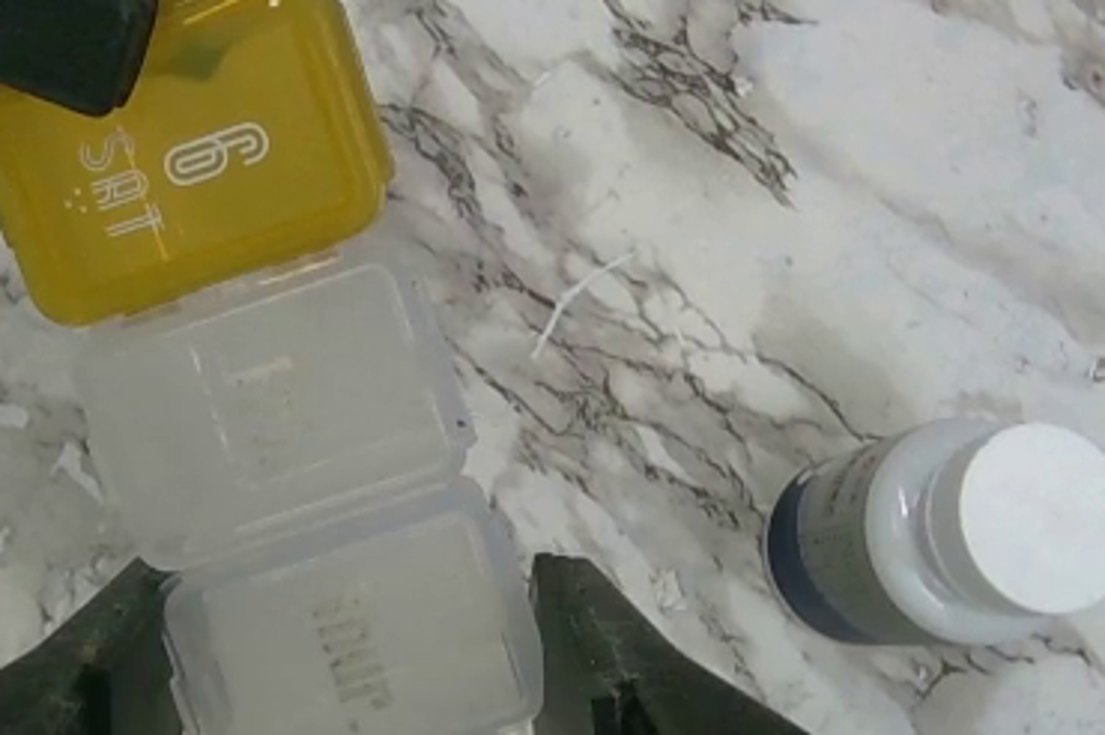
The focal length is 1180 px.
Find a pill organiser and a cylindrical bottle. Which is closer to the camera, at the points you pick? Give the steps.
Pill organiser: at (243, 162), depth ~ 12.5 cm
Cylindrical bottle: at (966, 530), depth ~ 22.9 cm
Compare the depths: 12.5 < 22.9
Closer to the camera: pill organiser
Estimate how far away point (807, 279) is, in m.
0.330
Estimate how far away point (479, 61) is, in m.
0.332
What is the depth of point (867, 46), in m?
0.345
